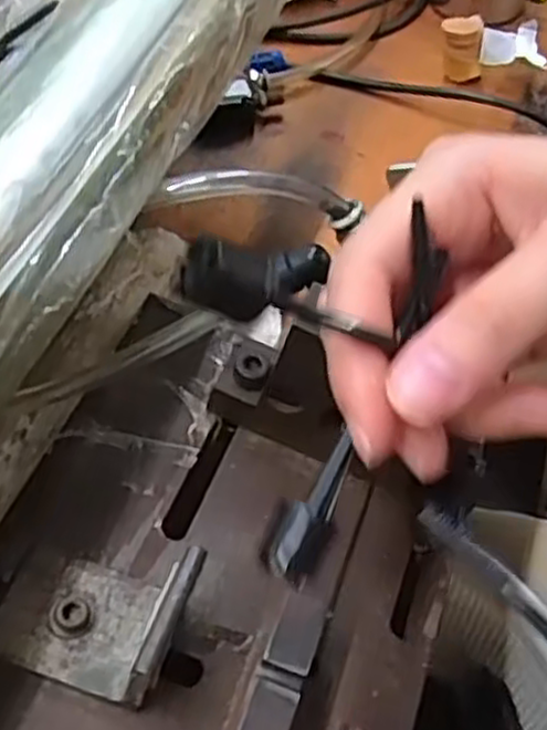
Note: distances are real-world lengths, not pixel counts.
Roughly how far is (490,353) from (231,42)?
190mm

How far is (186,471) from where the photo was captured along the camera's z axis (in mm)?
294

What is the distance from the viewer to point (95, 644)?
253 mm

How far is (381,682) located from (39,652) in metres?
0.11

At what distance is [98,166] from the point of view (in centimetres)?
25.1

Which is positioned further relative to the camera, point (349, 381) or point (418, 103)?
point (418, 103)

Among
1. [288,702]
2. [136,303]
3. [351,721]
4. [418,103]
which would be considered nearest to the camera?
[288,702]

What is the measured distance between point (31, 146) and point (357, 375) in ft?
0.41

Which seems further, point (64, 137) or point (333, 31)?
point (333, 31)

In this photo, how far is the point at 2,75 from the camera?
10.71 inches

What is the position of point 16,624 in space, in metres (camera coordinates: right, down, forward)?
(-0.074, 0.076, 0.251)

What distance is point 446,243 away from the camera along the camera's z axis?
0.654ft

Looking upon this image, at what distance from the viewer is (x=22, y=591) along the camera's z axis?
0.846ft

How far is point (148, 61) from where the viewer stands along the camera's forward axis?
0.28 m

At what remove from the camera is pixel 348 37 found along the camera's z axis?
556 millimetres

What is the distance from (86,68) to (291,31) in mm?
333

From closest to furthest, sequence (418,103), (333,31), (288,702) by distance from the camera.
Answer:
(288,702)
(418,103)
(333,31)

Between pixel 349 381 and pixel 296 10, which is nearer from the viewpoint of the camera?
pixel 349 381

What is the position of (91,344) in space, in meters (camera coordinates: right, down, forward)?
(-0.070, -0.008, 0.331)

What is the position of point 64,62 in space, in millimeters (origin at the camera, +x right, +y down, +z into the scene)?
(-64, -94, 262)

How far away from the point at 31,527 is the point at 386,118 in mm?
339

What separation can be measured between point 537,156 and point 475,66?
343mm

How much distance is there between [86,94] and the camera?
0.26m
